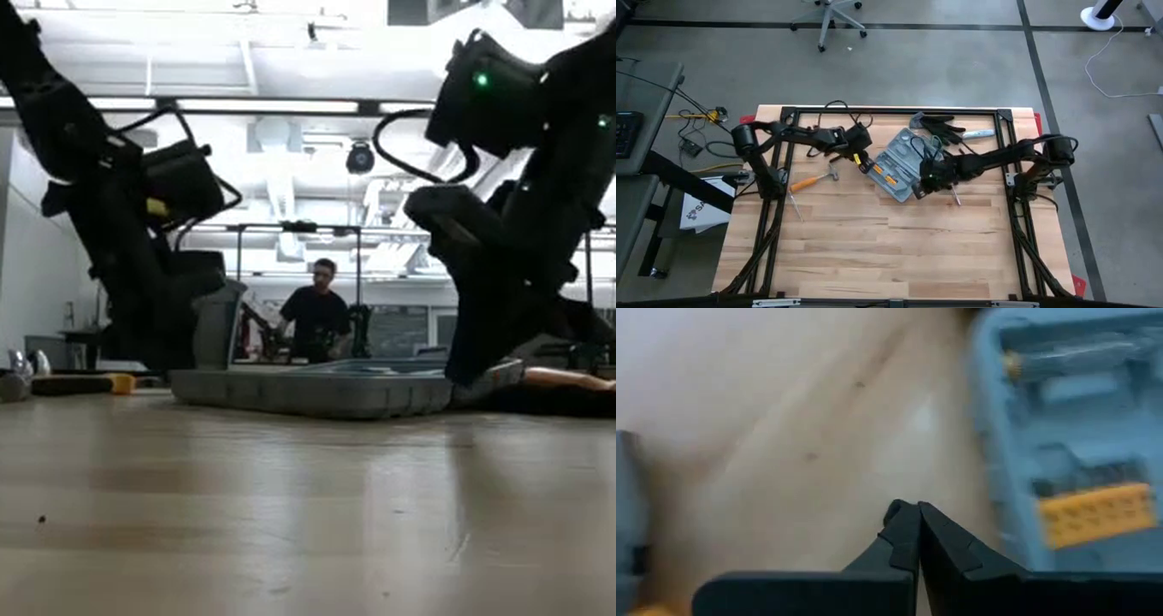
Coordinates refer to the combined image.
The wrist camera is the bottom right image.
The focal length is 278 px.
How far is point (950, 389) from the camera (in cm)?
11.5
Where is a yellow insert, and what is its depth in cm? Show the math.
Pixel: (1094, 513)
Edges: (1092, 487), (1102, 537)
Size in the image = √((1102 - 1092)² + (537 - 487)²) = 51 px
Actual size ≈ 1.9 cm
Distance = focal length · actual size / size in the image = 278 · 1.9 / 51 = 10.4 cm
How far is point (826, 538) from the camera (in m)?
0.100
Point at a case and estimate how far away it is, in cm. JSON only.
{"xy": [1069, 420], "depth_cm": 12.0}
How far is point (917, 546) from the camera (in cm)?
7.1
